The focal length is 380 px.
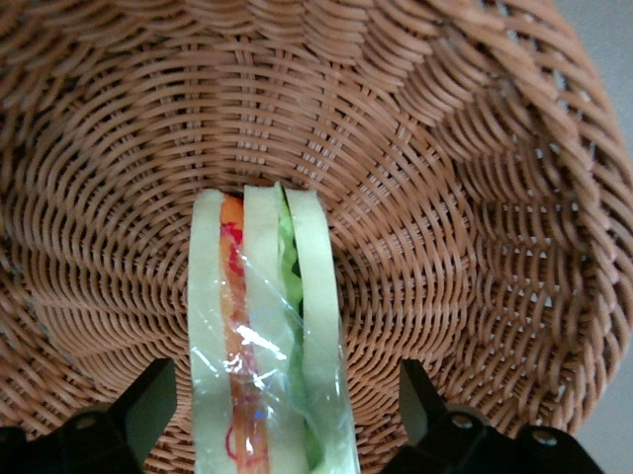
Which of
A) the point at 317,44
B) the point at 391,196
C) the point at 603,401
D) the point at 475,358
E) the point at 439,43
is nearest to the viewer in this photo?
the point at 439,43

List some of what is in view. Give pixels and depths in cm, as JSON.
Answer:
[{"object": "sandwich", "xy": [265, 346], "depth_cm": 12.3}]

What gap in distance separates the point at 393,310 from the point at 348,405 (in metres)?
0.059

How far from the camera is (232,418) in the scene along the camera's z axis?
0.395ft

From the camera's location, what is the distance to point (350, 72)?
0.455ft

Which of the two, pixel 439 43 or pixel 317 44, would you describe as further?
pixel 317 44

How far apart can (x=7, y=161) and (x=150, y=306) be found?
8.3 centimetres

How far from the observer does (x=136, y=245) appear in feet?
0.554

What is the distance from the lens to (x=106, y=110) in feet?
0.474

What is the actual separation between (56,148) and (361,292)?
14.1cm

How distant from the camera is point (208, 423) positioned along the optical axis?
12.0 centimetres

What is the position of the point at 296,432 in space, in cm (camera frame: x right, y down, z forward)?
(-0.7, 6.1, 12.3)

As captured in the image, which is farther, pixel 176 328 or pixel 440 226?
pixel 176 328

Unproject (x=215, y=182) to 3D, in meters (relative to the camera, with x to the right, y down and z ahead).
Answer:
(-0.042, -0.025, 0.156)

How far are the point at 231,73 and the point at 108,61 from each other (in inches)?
1.76

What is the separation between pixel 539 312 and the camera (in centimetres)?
15.0

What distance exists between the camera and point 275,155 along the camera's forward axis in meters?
0.151

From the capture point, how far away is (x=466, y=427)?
0.333ft
